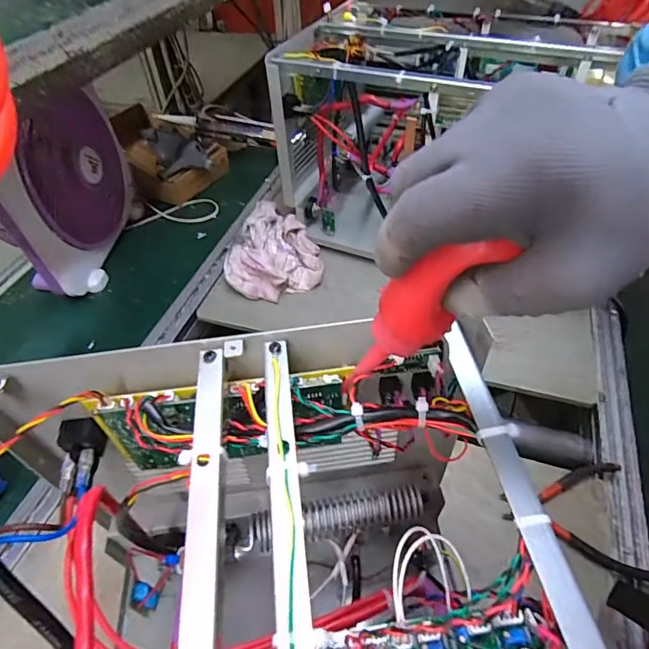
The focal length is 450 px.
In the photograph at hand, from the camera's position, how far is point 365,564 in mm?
431

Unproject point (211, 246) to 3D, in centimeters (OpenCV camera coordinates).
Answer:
(-22.0, -15.3, 87.7)

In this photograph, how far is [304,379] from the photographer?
0.293 metres

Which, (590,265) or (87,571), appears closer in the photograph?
(590,265)

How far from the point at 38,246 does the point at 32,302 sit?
0.141 metres

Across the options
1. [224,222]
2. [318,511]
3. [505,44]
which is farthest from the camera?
[224,222]

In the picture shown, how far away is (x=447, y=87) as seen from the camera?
0.549 meters

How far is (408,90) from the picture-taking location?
1.875 ft

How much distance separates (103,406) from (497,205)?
0.256 m

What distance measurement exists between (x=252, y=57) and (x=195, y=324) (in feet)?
4.254

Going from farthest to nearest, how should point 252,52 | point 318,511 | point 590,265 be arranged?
point 252,52, point 318,511, point 590,265

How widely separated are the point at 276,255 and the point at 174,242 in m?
0.260

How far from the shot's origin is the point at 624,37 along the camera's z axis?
2.193ft

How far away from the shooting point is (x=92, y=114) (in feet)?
2.568

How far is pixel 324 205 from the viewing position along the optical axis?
819mm

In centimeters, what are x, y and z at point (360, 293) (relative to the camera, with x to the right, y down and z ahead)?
(6.1, -5.3, 76.0)

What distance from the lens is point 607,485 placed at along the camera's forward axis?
0.527 meters

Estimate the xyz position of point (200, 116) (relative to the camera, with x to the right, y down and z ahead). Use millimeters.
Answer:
(-273, -457, 987)

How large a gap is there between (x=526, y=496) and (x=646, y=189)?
141 mm

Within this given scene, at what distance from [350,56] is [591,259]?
67.2 cm

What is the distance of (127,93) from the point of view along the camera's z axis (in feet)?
3.996

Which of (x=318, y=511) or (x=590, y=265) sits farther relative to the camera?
(x=318, y=511)
